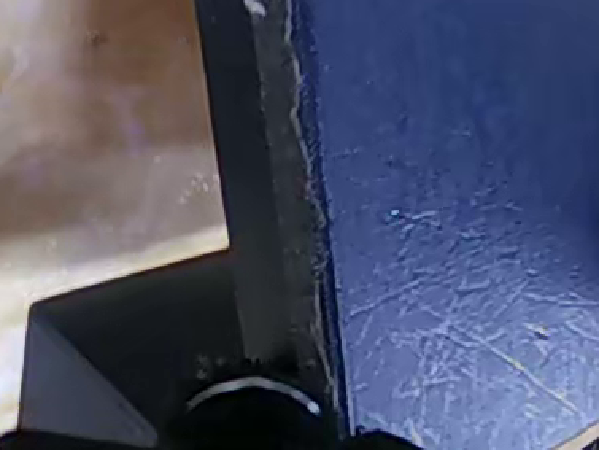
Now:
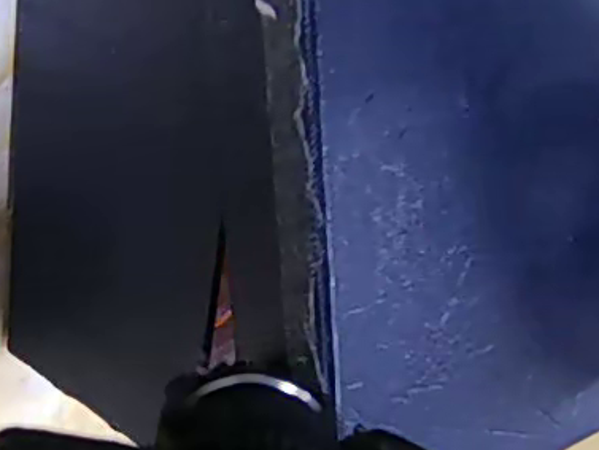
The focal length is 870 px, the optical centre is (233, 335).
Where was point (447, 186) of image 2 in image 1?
moved
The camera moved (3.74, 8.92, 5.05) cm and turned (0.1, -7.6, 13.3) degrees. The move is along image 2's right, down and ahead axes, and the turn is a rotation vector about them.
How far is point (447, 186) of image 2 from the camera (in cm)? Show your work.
Same point in image 1: it moved, so can't triangulate
Depth ~ 14.5 cm
